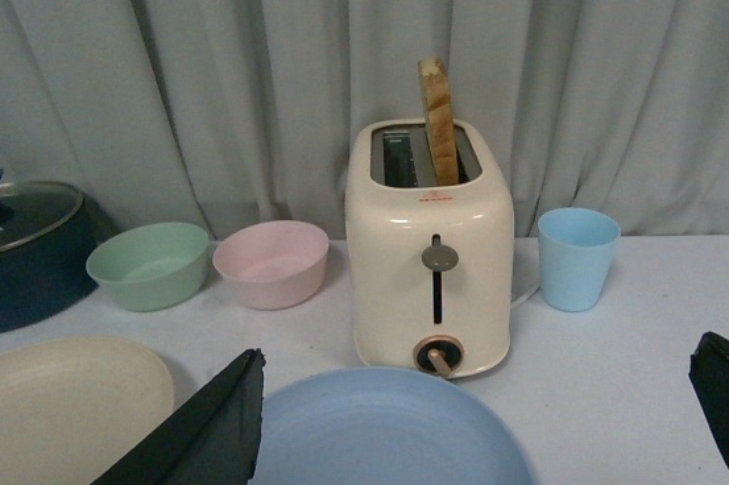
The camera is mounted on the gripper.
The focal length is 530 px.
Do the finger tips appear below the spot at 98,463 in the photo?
No.
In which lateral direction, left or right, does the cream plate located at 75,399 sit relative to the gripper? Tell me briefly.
Should be left.
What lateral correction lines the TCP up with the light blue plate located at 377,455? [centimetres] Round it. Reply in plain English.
Roughly 3 cm left for the light blue plate located at 377,455.
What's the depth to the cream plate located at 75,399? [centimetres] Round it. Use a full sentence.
The camera is 42 cm from the cream plate located at 75,399.
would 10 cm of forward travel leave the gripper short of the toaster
Yes
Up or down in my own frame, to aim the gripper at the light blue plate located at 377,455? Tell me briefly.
You'd move down.
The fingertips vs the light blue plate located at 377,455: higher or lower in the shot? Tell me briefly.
The fingertips are higher in the shot.
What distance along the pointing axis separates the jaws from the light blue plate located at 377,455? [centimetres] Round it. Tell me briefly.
About 17 cm.
